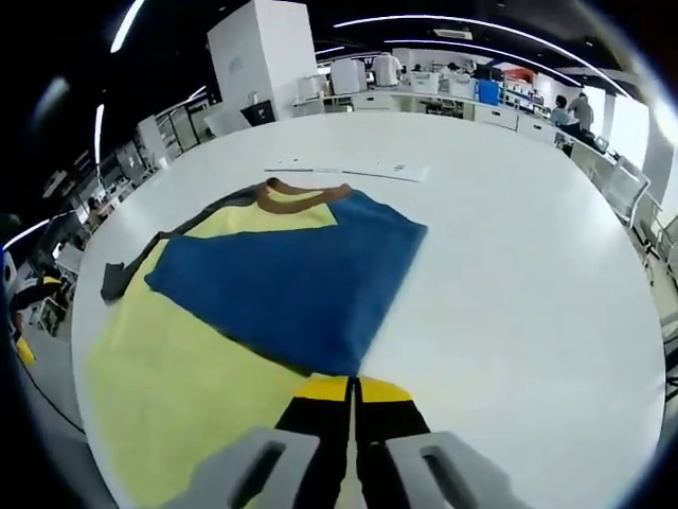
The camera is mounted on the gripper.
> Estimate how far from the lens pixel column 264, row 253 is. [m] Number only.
0.205
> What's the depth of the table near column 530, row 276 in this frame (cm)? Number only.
15.6
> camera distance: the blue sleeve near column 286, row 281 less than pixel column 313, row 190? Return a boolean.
true
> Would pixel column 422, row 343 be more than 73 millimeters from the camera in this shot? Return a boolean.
true
